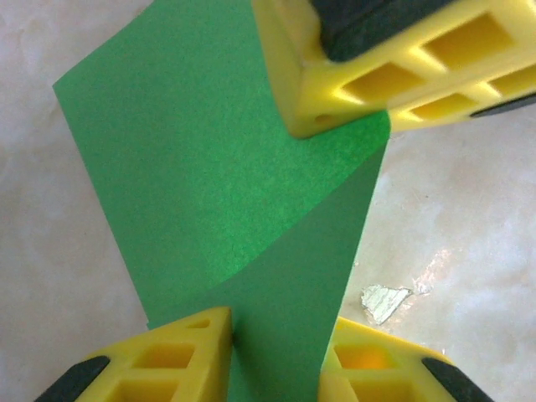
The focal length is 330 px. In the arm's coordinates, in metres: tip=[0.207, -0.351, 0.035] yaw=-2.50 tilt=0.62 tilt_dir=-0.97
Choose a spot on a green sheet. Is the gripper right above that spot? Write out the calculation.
Green sheet: pixel (203, 182)
Where the gripper would land: (265, 324)
Gap right in the picture ≈ -0.019 m
Gap up in the picture ≈ 0.042 m
Picture right, in the arm's axes = (cos(yaw), sin(yaw)) = (cos(-2.50), sin(-2.50)) = (-0.801, -0.598)
Picture up, in the arm's axes = (-sin(yaw), cos(yaw)) = (0.598, -0.801)
Move = gap right × picture right + gap up × picture up = -0.019 × (-0.801, -0.598) + 0.042 × (0.598, -0.801) = (0.040, -0.022) m
Goal = tip + move = (0.207, -0.351) + (0.040, -0.022) = (0.247, -0.373) m
Length of the move = √(0.040² + (-0.022)²) = 0.046 m
Lined up (within 0.02 m)? 0.046 ≥ 0.02, so no
